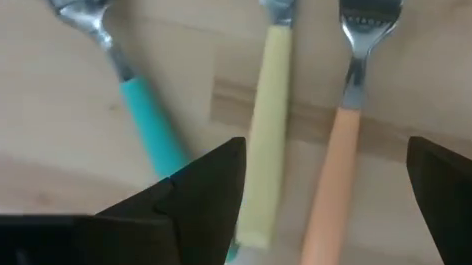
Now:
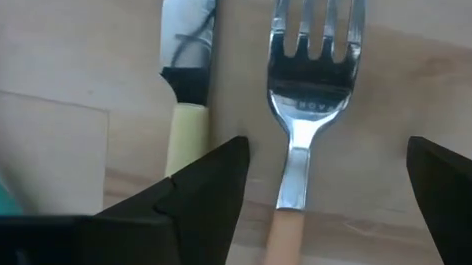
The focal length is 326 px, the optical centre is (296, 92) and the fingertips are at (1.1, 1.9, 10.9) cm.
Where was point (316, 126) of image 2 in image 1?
[372, 43]
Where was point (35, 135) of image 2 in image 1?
[168, 51]
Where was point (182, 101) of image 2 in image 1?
[273, 24]
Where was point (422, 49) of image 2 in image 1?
out of view
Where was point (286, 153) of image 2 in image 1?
[350, 63]
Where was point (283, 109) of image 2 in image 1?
[349, 30]
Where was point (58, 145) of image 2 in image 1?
[183, 59]
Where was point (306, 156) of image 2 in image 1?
[364, 66]
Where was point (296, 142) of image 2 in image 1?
[357, 55]
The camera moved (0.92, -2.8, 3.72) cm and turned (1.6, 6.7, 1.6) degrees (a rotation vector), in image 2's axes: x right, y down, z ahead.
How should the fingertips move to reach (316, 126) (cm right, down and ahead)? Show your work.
Match in image 1: (372, 43)
Lens distortion: small
Corrected for the turn = (372, 43) rotated by (-1.6, -6.7, -1.6) degrees = (331, 52)
Disparity in y = 52 − 126 = -74 px
Pixels from centre = 52 − 92 = -40 px
Depth = (focal length × move down − pixels from centre × move ahead) ÷ disparity = (326 × (-2.8) − (-40) × 3.72) ÷ (-74) = (-912.8 − (-148.8)) ÷ (-74) = -764 ÷ (-74) = 10.3 cm
Right of the camera = (x − centre x) × depth ÷ focal length = (316 − 296) × 10.3 ÷ 326 = 0.6 cm
Down from the camera = (y − centre y) × depth ÷ focal length = (126 − 92) × 10.3 ÷ 326 = 1.1 cm
Offset = (right, down, depth) − fingertips = (0.6, 1.1, 10.3) − (1.1, 1.9, 10.9) = (-0.5, -0.8, -0.6) cm
Would closing now pinch that exact spot? yes
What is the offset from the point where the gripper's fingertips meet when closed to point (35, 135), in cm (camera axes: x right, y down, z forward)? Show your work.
Match in image 1: (168, 51)
Lens distortion: small
Corrected for the turn = (168, 51) rotated by (-1.6, -6.7, -1.6) degrees = (121, 63)
Disparity in x = 121 − 35 = 86 px
Pixels from centre = 121 − 296 = -175 px
Depth = (focal length × move right − pixels from centre × move ahead) ÷ disparity = (326 × 0.92 − (-175) × 3.72) ÷ 86 = (299.92 − (-651)) ÷ 86 = 950.92 ÷ 86 = 11.1 cm
Right of the camera = (x − centre x) × depth ÷ focal length = (35 − 296) × 11.1 ÷ 326 = -8.9 cm
Down from the camera = (y − centre y) × depth ÷ focal length = (135 − 92) × 11.1 ÷ 326 = 1.5 cm
Offset = (right, down, depth) − fingertips = (-8.9, 1.5, 11.1) − (1.1, 1.9, 10.9) = (-10.0, -0.4, 0.2) cm
Would closing now pinch that exact spot? no
